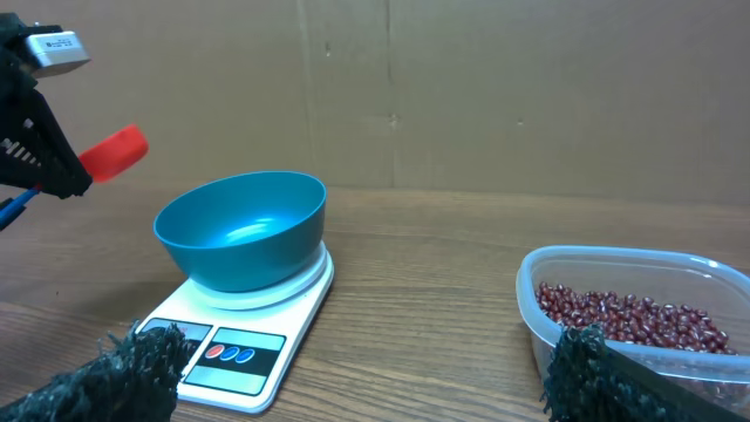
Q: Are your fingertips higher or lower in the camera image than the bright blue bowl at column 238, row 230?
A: lower
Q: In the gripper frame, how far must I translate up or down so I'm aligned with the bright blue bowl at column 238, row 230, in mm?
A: down by 138
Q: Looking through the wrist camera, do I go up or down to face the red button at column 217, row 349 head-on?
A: down
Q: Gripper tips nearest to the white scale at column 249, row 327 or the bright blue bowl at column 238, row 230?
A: white scale
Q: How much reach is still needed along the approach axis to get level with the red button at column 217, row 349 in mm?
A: 167
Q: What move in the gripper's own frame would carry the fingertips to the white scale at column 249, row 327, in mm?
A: left by 110, down by 164, forward by 190
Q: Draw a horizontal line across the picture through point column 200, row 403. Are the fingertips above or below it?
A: above
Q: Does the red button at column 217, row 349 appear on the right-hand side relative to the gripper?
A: no
